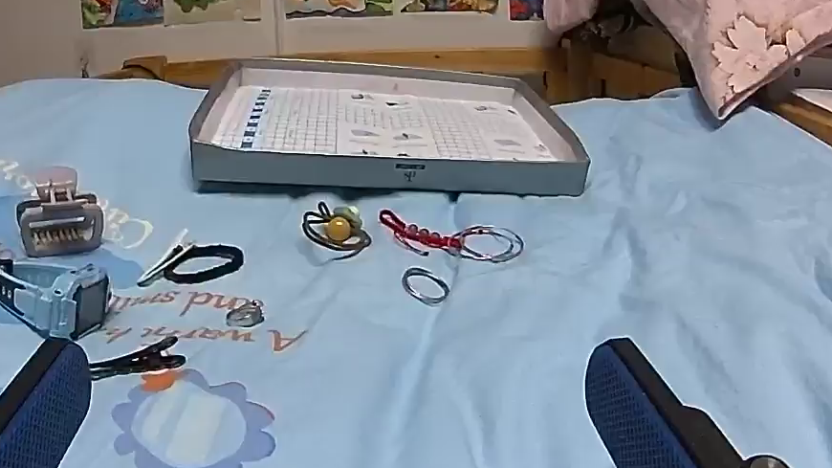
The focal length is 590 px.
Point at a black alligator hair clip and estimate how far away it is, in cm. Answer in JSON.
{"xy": [145, 359], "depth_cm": 26.3}
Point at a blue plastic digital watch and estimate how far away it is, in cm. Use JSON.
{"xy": [47, 292], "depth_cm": 29.2}
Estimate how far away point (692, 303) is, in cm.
24.9
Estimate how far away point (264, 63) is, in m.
0.689
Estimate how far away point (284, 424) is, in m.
0.214
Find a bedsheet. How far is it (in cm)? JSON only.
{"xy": [664, 297], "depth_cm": 26.9}
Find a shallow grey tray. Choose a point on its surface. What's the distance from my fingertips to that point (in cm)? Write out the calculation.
Where the fingertips would meet: pixel (337, 339), depth ≈ 12.9 cm
Shallow grey tray: pixel (391, 180), depth ≈ 48.3 cm
Ahead = object depth - fingertip depth = 48.3 - 12.9 = 35.4 cm
Right of the fingertips ≈ 4.7 cm
Down from the fingertips ≈ -3.4 cm
Total distance = √(ahead² + right² + down²) = √(35.4² + 4.7² + (-3.4)²) = 35.9 cm
